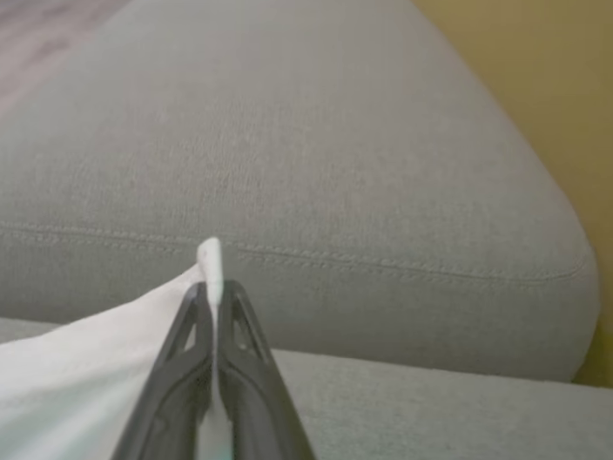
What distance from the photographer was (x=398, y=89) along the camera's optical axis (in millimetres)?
469

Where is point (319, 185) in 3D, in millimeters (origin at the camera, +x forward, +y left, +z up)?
(335, -8, 33)

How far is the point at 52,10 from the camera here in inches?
72.61

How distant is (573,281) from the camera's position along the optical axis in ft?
1.143

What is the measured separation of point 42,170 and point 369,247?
25.8 cm

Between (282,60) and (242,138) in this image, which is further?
(282,60)

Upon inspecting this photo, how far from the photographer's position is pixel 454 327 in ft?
1.069

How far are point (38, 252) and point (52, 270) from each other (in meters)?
0.017

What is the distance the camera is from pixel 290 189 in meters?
0.329

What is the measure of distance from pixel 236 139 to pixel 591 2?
37.9 centimetres

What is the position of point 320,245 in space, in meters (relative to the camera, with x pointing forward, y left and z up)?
(0.310, -0.009, -0.011)

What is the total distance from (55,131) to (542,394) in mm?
386

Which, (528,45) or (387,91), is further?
(528,45)

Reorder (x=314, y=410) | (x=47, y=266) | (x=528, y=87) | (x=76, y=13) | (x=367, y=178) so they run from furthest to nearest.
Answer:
(x=76, y=13)
(x=528, y=87)
(x=367, y=178)
(x=47, y=266)
(x=314, y=410)

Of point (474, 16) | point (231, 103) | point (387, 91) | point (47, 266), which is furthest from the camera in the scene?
point (474, 16)

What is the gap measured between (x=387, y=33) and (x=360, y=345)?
461 millimetres

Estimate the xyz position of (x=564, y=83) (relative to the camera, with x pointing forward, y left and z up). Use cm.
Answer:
(50.5, -25.7, 14.8)

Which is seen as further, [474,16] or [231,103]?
[474,16]

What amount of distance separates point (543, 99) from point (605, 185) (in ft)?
0.484

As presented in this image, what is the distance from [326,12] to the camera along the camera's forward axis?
665 mm

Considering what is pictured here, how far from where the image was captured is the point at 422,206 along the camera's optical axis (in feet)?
1.113

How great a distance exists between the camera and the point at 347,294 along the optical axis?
313mm

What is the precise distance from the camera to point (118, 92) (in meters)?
0.397
